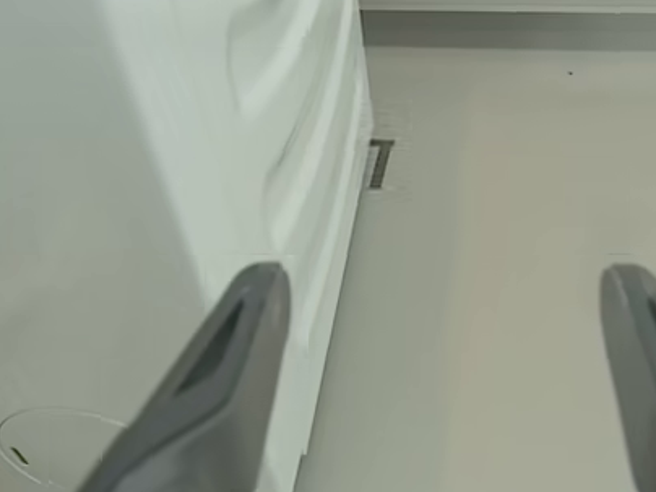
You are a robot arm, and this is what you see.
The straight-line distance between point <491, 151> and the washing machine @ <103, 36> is 60.5 cm.
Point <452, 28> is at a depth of 107.8 cm.
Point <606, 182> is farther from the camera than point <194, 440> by 69.2 cm.
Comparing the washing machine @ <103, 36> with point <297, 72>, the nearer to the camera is the washing machine @ <103, 36>.
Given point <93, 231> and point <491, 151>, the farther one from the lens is point <491, 151>.
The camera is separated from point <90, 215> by 35.3 cm.
